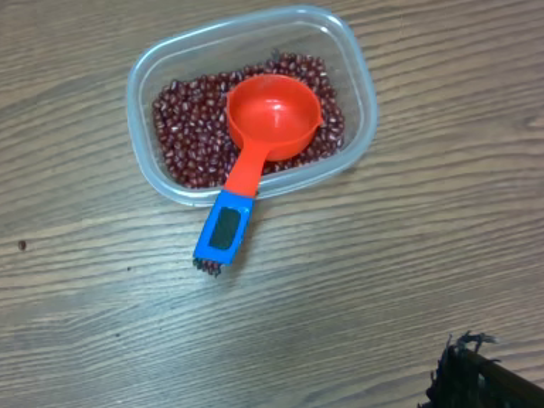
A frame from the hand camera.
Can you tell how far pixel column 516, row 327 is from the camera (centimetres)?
Roughly 36.8 cm
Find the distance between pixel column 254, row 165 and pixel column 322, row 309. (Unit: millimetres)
Roughly 133 mm
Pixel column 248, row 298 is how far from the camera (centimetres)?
Roughly 35.4 cm
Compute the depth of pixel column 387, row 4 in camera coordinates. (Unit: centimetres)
Roughly 39.7 cm
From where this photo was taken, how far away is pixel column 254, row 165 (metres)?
Roughly 0.292 m
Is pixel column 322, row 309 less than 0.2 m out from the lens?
No
